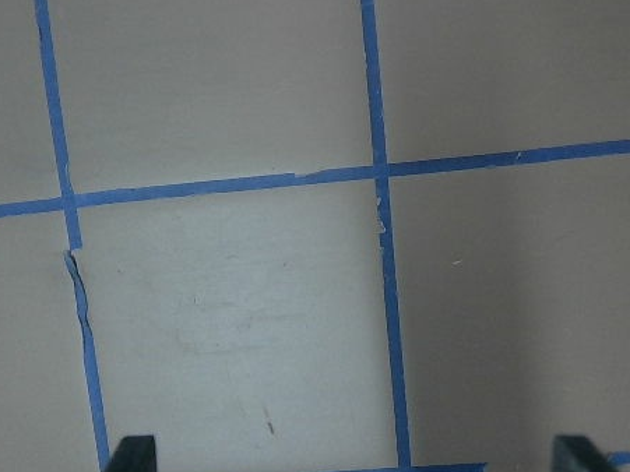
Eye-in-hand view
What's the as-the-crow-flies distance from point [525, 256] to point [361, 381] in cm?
~15.8cm
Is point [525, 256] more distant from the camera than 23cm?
yep
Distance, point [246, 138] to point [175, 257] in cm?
It's about 10.7cm.
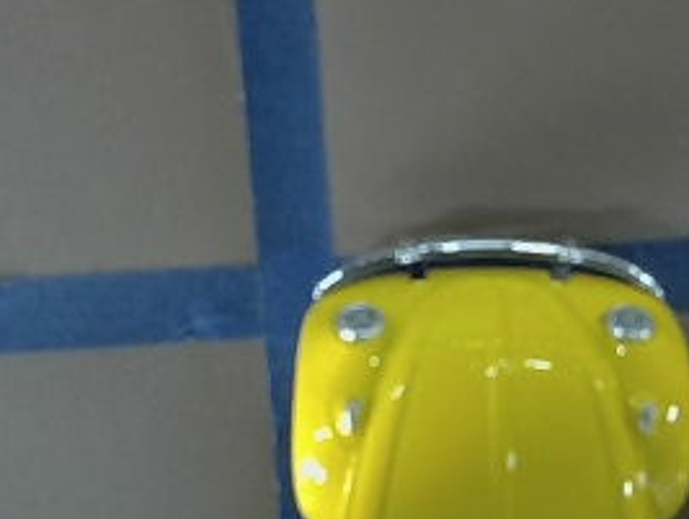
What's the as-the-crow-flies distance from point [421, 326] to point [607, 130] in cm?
~3.6cm
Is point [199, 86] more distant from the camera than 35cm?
nope
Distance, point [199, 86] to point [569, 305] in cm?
It's about 5.3cm.
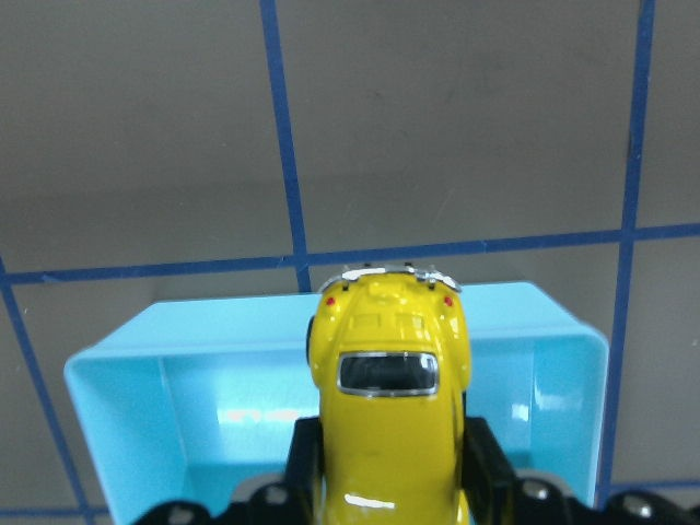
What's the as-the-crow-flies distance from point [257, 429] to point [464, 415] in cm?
~31.6cm
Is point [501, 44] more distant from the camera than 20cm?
yep
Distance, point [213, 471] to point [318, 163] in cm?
It's about 28.9cm.
